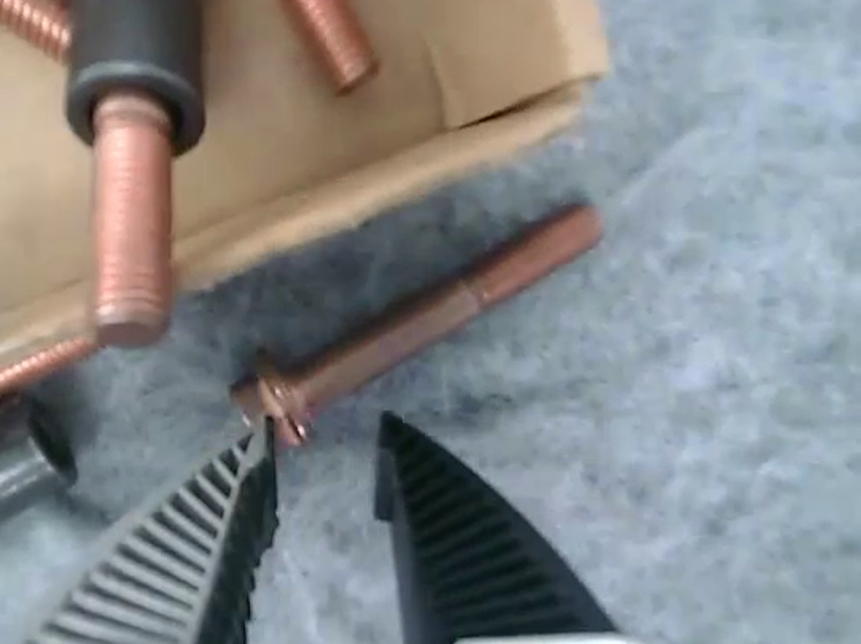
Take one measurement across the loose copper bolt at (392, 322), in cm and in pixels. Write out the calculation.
Physical size ≈ 7.0 cm
Opposite edges: (249, 420), (567, 205)
Size in pixels = √((567 - 249)² + (420 - 205)²) = 384 px
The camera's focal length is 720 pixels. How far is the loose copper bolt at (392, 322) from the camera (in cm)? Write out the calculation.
Distance from the camera = focal length × physical size / size in pixels = 720 × 7.0 / 384 = 13.1 cm
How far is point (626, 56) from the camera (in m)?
0.131
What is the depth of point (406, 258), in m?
0.132
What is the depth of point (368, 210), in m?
0.090
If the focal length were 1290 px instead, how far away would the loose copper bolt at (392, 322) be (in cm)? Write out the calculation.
Distance from the camera = focal length × physical size / size in pixels = 1290 × 7.0 / 384 = 23.5 cm
